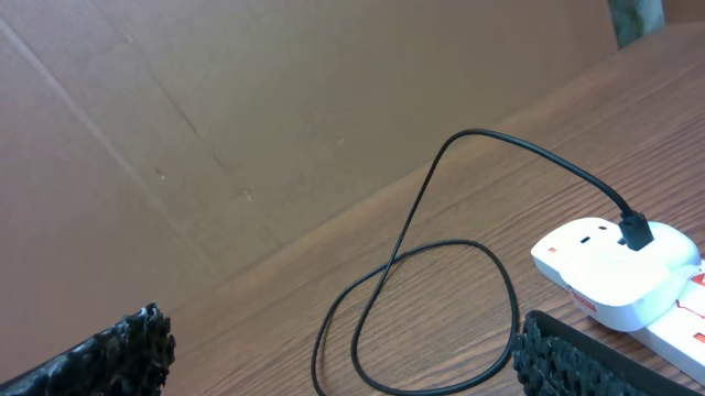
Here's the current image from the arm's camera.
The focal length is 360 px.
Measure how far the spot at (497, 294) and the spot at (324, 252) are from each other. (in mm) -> Approximately 297 millimeters.
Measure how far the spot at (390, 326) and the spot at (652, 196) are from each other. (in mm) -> Approximately 264 millimeters.
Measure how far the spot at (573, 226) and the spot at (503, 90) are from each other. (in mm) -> Approximately 367 millimeters.
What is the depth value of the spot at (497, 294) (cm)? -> Approximately 31.6 centimeters.
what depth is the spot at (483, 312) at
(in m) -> Approximately 0.309 meters.
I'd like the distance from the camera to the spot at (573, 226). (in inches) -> Approximately 11.7 inches.
